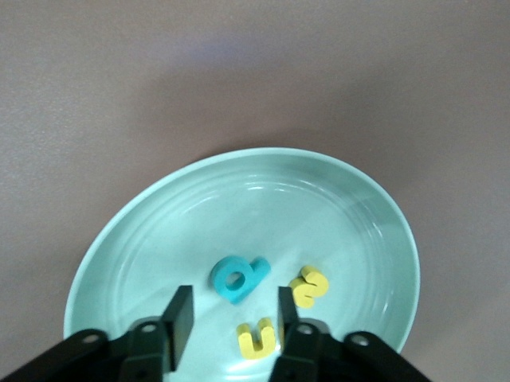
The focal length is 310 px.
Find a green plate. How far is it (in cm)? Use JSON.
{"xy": [292, 207], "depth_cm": 18.1}
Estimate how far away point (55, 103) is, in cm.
14.5
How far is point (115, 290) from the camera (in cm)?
16.4
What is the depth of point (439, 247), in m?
0.22
